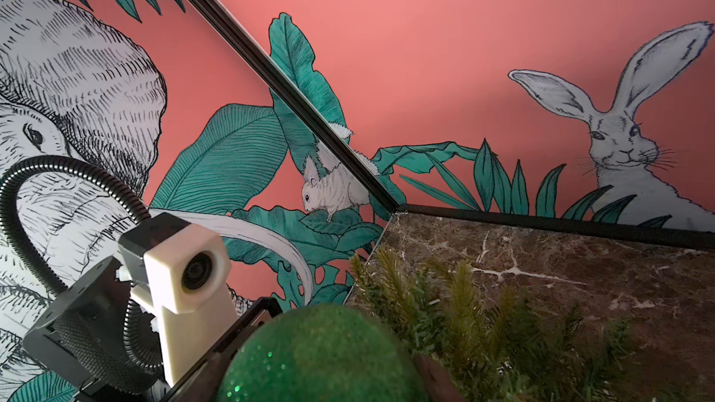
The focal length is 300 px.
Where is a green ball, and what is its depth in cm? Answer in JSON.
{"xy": [321, 392], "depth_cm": 6.7}
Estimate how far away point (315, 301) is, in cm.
82.0
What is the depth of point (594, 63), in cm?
33.4
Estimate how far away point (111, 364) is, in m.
0.18
